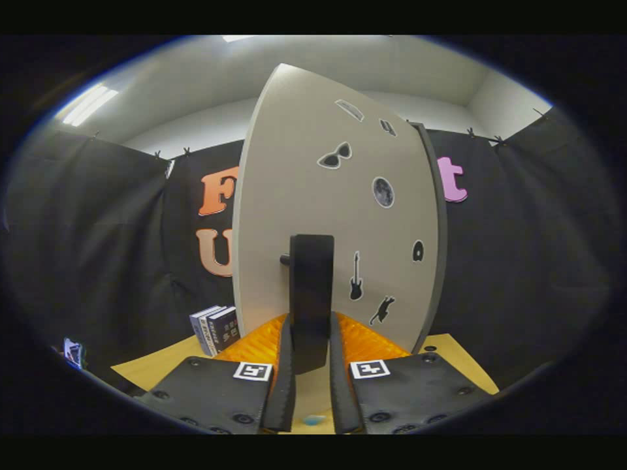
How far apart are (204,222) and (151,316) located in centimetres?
83.2

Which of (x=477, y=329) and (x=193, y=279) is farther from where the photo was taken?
(x=193, y=279)

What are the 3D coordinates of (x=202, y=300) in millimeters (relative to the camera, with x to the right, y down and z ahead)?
(-669, 448, 1111)

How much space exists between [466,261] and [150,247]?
5.955 ft

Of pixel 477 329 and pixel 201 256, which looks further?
pixel 201 256

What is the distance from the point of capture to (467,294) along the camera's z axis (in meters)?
0.803

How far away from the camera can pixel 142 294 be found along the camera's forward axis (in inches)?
39.86

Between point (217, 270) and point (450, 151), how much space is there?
1.477m

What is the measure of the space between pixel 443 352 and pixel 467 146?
3.875 ft

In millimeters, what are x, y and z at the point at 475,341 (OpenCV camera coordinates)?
(868, 629, 741)

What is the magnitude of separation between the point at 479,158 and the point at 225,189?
146.1cm

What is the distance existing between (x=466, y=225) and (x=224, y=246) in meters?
1.254

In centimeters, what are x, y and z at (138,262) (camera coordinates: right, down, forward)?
(-112.8, 19.0, 102.2)

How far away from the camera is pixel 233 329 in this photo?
73.3 centimetres

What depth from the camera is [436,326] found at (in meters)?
0.835

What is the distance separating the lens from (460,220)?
845mm

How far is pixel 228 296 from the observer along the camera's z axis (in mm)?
1070

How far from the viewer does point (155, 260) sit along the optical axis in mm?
1113

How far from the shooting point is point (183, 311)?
3.648 feet

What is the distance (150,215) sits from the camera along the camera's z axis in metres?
1.126
